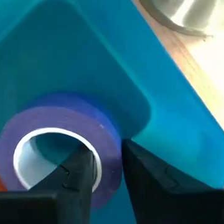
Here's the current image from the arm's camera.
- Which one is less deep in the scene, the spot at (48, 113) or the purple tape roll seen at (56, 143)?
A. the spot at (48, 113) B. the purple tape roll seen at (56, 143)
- A
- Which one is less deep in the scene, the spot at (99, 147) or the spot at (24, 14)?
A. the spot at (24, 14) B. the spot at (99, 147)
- B
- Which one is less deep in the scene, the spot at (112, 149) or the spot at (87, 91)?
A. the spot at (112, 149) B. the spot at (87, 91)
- A
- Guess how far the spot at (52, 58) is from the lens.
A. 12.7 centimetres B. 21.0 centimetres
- A
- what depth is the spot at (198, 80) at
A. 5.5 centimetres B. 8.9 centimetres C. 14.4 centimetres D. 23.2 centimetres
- C
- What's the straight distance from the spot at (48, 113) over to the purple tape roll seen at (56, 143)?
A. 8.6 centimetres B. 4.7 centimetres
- B
